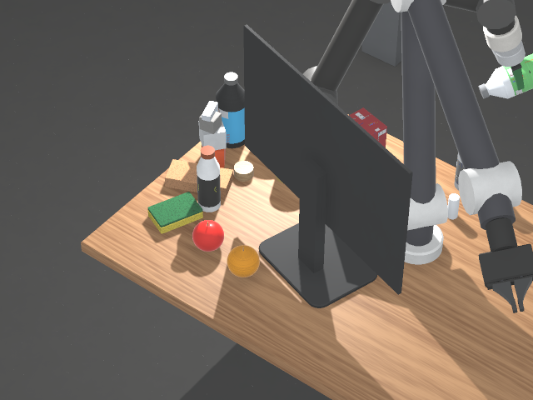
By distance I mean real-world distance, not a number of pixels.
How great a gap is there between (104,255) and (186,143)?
53.38 inches

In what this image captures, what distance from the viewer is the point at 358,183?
2.90 m

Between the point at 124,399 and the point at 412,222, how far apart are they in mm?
1087

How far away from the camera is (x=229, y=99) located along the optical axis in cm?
336.2

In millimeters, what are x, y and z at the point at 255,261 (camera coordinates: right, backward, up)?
(-23, -3140, -125)

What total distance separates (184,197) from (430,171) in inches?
21.85

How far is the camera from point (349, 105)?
4.66 m

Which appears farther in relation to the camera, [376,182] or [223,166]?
[223,166]

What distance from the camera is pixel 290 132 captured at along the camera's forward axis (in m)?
3.05

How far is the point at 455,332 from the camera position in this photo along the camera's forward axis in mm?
3067

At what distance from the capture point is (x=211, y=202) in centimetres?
328.8

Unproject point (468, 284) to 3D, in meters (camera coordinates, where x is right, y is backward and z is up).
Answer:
(0.415, -3.160, -0.174)

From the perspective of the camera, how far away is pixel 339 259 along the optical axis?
10.485 ft

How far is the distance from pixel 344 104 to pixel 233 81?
1.36 meters

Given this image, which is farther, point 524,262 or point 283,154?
point 283,154

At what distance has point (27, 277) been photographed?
4.16 m

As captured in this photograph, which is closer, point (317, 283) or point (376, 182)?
point (376, 182)

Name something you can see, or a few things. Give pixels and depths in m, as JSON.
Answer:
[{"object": "sponge", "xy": [175, 212], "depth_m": 3.270}, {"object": "cylinder", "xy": [453, 206], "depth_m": 3.265}]
